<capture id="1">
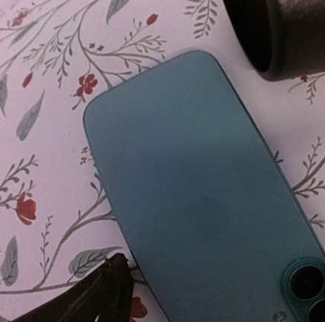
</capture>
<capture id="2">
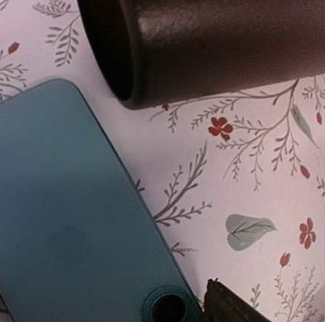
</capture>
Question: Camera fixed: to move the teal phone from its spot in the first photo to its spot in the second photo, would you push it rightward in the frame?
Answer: No.

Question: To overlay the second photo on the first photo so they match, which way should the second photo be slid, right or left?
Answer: Right.

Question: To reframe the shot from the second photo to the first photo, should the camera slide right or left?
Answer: Left.

